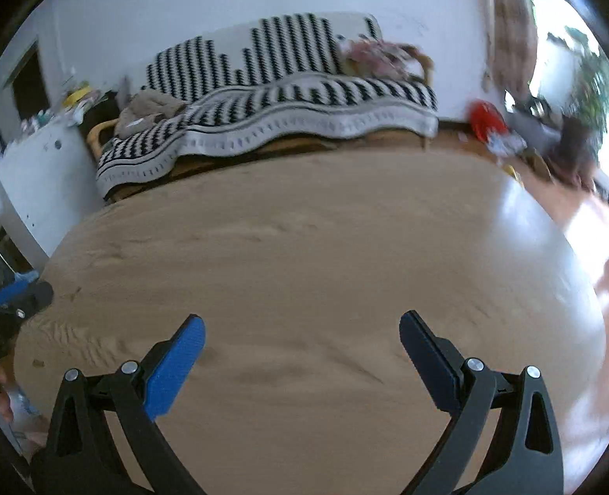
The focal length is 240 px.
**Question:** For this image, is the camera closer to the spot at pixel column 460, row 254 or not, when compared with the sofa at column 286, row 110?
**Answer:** Yep.

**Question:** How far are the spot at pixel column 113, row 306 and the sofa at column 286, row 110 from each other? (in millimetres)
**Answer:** 834

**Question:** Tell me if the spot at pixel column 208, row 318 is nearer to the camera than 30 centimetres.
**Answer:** Yep.

